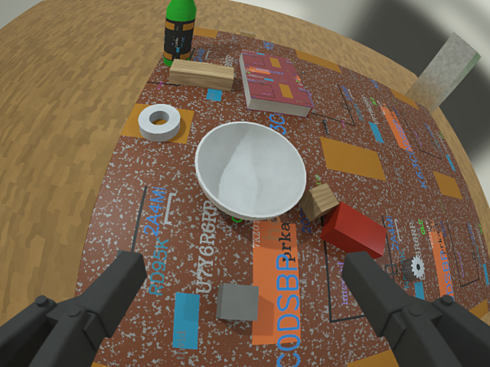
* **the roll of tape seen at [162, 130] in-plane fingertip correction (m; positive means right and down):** (-0.119, -0.058)
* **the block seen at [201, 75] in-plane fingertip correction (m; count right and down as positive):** (-0.078, -0.160)
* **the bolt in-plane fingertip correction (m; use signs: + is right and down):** (0.163, -0.066)
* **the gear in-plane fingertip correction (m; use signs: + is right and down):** (0.278, 0.152)
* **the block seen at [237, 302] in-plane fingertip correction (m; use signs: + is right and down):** (-0.007, 0.110)
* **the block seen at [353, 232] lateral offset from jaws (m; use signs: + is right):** 0.147
